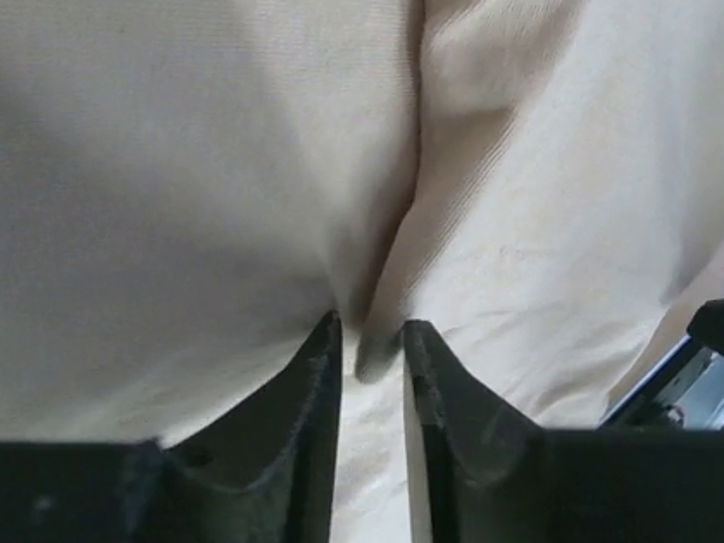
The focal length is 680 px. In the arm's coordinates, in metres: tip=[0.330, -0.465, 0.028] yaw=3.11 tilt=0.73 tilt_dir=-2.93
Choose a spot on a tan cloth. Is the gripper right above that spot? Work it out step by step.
Tan cloth: pixel (192, 87)
Going straight down, the gripper lands at: (368, 313)
Error right in the picture ~ -0.030 m
Error up in the picture ~ 0.066 m
Picture right, in the arm's axes = (cos(yaw), sin(yaw)) = (cos(3.11), sin(3.11)) = (-1.000, 0.032)
Picture up, in the arm's axes = (-sin(yaw), cos(yaw)) = (-0.032, -1.000)
Move = error right * picture right + error up * picture up = -0.030 * (-1.000, 0.032) + 0.066 * (-0.032, -1.000) = (0.028, -0.067) m
Target = tip + move = (0.330, -0.465) + (0.028, -0.067) = (0.358, -0.532) m
Length of the move = sqrt(0.028**2 + (-0.067)**2) = 0.073 m
Lined up (within 0.02 m)? 0.073 >= 0.02, so no
